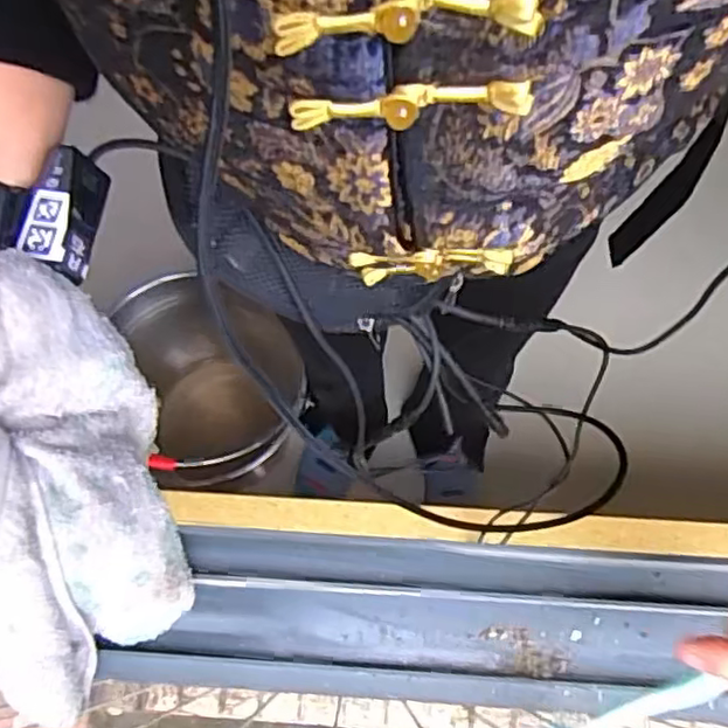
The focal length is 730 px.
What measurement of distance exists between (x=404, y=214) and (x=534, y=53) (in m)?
0.091

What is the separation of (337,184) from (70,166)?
0.157 metres

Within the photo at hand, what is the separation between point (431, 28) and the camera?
0.228 m

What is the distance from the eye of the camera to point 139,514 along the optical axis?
33.1cm

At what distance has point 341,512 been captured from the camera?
882 millimetres

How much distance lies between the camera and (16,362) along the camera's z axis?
1.029 ft

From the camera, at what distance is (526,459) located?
1185 mm

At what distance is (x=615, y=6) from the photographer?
21.3 centimetres

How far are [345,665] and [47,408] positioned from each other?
0.197m

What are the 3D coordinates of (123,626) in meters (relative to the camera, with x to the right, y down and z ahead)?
(-0.117, 0.129, 0.340)

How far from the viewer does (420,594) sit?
382 mm

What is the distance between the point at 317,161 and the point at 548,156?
0.084 metres

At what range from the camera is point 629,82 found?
0.245 m

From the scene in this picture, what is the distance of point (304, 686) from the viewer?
1.229 ft

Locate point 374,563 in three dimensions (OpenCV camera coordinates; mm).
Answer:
(5, 111, 391)

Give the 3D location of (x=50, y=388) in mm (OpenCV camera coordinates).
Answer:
(-143, 13, 327)
